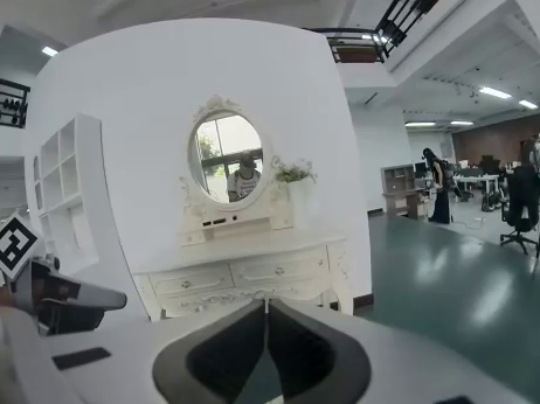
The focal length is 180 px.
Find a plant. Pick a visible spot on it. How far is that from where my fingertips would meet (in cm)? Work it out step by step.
Where the fingertips would meet: at (254, 293), depth ≈ 10.7 cm
Plant: at (288, 173), depth ≈ 76.0 cm
Forward = object depth − fingertip depth = 76.0 − 10.7 = 65.3 cm
Right of the fingertips ≈ 10.6 cm
Down from the fingertips ≈ -21.6 cm
Distance = √(forward² + right² + down²) = √(65.3² + 10.6² + (-21.6)²) = 69.6 cm
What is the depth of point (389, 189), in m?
3.414
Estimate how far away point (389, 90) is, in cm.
228.1
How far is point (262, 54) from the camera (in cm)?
93.1
